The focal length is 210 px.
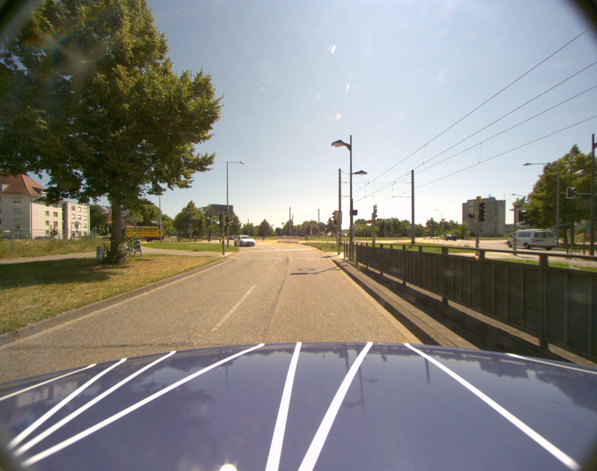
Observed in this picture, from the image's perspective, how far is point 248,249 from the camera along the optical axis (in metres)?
23.2

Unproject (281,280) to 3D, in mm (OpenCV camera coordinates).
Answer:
(-678, 1539, 7632)

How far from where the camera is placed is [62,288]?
6.13 m

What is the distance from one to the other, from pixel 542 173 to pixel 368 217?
26486mm

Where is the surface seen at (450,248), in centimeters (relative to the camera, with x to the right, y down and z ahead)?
(1340, 97, 1859)

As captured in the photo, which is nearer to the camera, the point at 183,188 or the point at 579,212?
the point at 183,188

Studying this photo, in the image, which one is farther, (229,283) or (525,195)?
(525,195)

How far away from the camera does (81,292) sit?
5778 mm

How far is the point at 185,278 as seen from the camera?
26.1 feet

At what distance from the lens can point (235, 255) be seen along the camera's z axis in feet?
55.4

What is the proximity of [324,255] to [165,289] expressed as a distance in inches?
420

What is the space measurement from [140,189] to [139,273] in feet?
23.4

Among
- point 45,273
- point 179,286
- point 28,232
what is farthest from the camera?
point 28,232

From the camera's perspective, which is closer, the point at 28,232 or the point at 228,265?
the point at 228,265

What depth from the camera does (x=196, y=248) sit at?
956 inches

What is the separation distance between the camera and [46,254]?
15995mm

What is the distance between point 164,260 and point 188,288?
823cm

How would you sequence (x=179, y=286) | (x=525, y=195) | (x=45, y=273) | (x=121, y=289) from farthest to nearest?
(x=525, y=195)
(x=45, y=273)
(x=179, y=286)
(x=121, y=289)

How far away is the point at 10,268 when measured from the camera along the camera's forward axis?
9907 millimetres

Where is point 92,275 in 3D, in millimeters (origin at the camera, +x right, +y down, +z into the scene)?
(-8282, 1508, 8396)

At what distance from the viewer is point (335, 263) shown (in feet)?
34.6

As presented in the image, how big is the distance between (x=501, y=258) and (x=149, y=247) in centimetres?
3281

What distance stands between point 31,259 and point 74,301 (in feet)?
50.4
